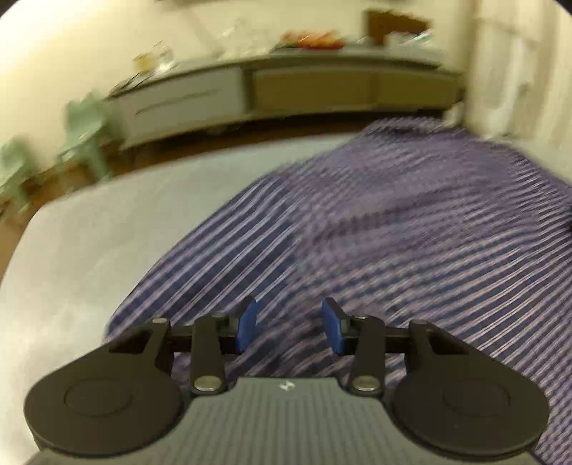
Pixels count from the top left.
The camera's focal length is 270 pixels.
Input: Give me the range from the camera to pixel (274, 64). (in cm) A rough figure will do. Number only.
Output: 98
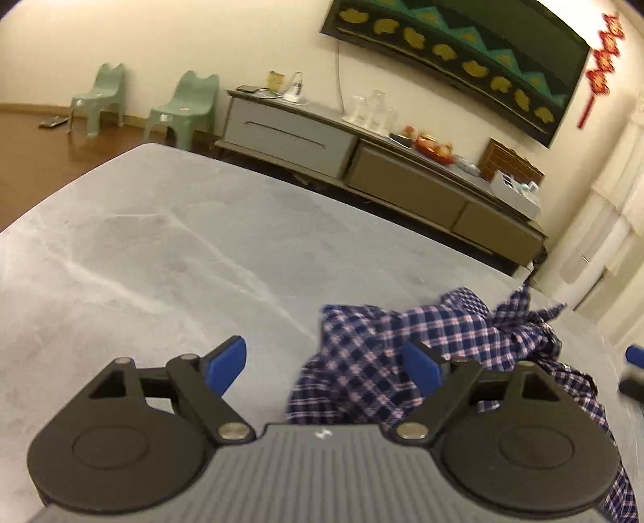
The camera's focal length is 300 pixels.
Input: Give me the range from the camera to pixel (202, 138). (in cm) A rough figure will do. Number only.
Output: 152
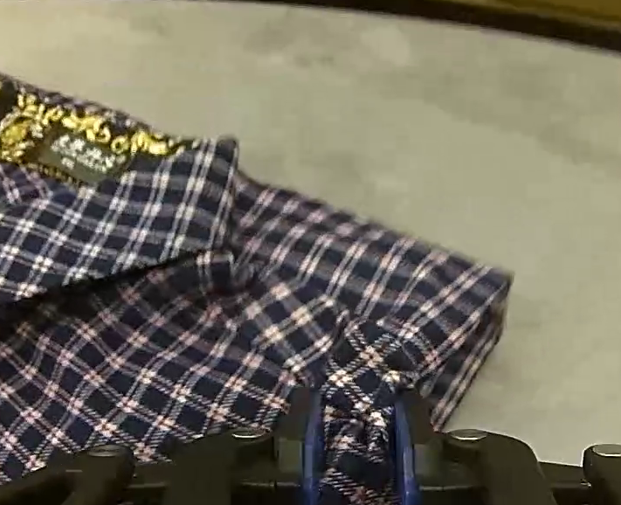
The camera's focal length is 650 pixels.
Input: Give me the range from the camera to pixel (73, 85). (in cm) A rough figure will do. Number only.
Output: 34
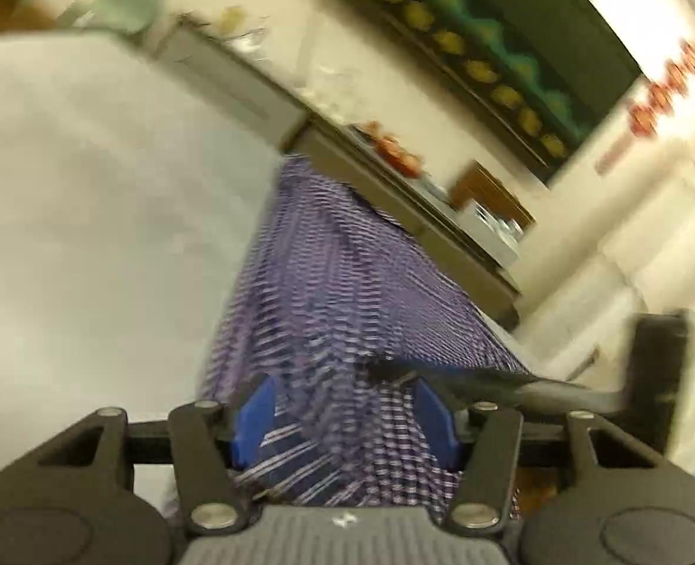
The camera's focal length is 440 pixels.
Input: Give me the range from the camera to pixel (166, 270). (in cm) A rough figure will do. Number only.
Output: 30
